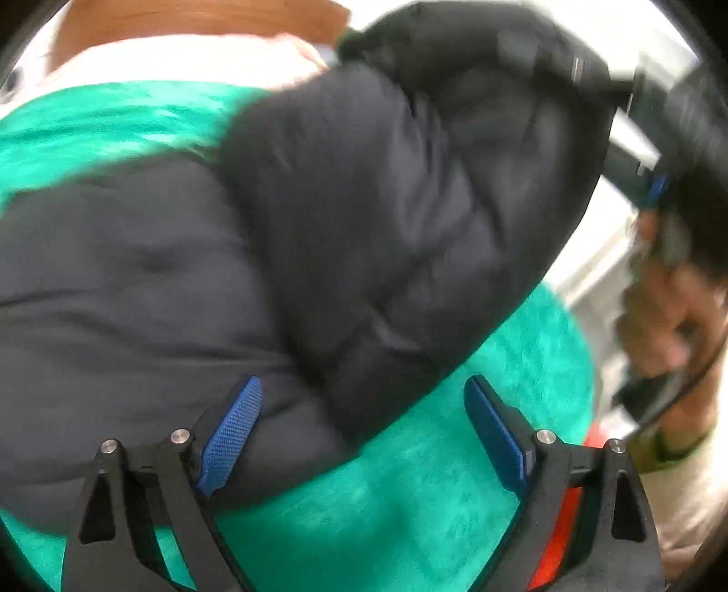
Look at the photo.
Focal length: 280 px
Let me check the distance from the surface at (224, 84) to the surface at (347, 491). Give it in millimeters. I'd say 1100 mm.
Which is the closer of the two, the surface at (224, 84) or the surface at (202, 403)? The surface at (202, 403), by the look of it.
Roughly how far is the surface at (283, 505) from the surface at (577, 391) in the actual scene? Give it in millimeters. Roughly 487 mm.
Which one is closer to the lens, the surface at (283, 505) or the surface at (577, 391), in this image? The closer one is the surface at (283, 505).
What's the z-distance of the surface at (487, 348) from the camera? Give it in millimeters. The surface at (487, 348) sits about 331 mm away.
